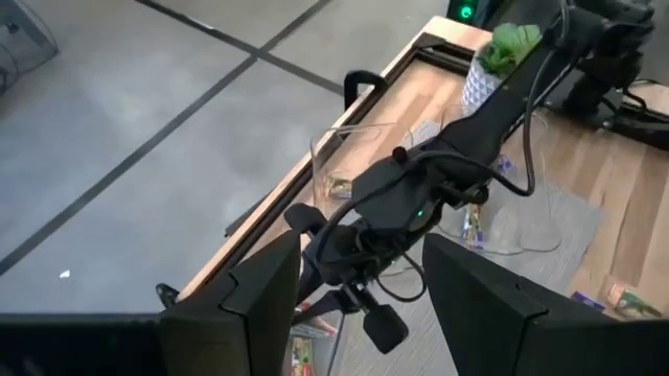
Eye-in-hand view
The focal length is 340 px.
the spot at pixel (294, 45) distance from lens ... 2.37m
the spot at pixel (286, 102) distance from lens ... 2.05m
the spot at pixel (563, 243) distance from lens ... 0.55m
the spot at pixel (567, 287) distance from lens ... 0.52m
